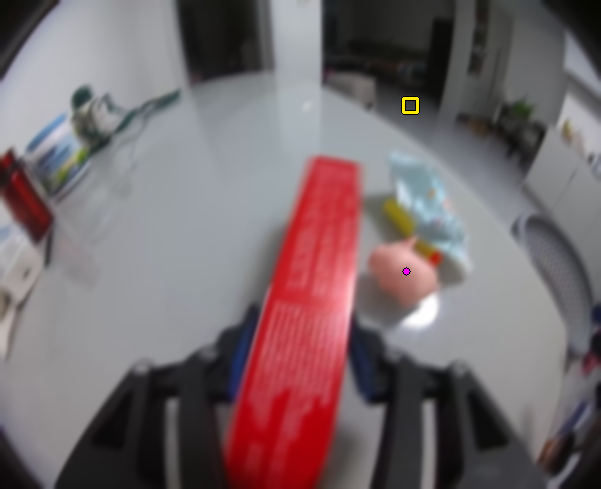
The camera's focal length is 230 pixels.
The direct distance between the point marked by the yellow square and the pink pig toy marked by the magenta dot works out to 3601 mm.
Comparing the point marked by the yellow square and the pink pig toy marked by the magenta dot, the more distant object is the point marked by the yellow square.
